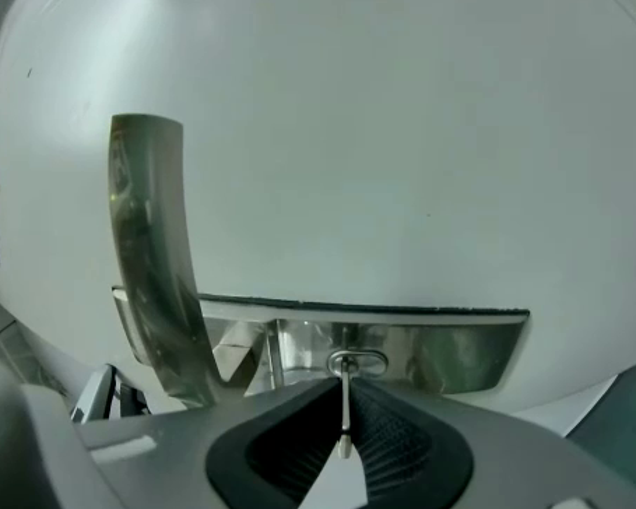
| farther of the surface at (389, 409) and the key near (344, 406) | the key near (344, 406) |
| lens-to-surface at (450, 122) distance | 97mm |
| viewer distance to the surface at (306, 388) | 87mm |
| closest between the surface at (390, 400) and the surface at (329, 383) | the surface at (390, 400) |
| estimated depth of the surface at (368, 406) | 78mm |
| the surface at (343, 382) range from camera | 96mm |
